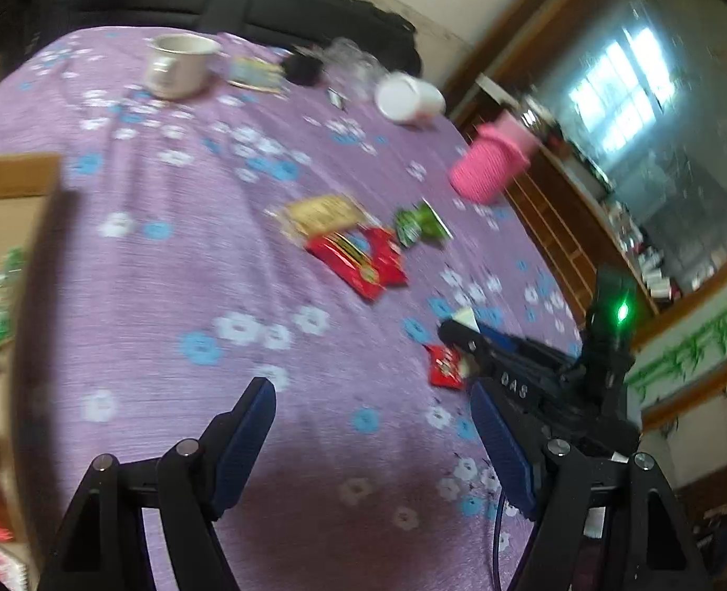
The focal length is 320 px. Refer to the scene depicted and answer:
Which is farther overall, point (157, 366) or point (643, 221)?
point (643, 221)

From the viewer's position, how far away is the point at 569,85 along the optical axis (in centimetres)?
111.6

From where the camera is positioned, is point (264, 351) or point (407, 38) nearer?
point (264, 351)

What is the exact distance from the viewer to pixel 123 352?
0.14 meters

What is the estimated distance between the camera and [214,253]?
20.3 cm

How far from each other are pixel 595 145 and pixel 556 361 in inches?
140.43

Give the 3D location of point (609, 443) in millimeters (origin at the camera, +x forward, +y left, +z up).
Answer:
(134, -143, -87)

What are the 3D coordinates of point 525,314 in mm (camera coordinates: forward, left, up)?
(356, -194, -23)

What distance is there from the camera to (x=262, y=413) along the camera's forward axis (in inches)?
3.86

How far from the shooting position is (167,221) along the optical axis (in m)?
0.20

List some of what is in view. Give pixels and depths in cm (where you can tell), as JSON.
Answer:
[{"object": "cardboard box", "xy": [7, 187]}, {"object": "small red packet", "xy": [445, 366], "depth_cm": 24.5}]

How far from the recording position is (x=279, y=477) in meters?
0.15

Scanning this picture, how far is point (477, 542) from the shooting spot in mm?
170

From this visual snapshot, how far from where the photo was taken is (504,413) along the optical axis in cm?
8.9

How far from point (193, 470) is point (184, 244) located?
0.560 ft

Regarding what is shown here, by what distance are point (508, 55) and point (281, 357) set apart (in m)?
1.59

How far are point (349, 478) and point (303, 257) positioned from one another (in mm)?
159

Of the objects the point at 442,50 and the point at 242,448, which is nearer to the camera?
the point at 242,448
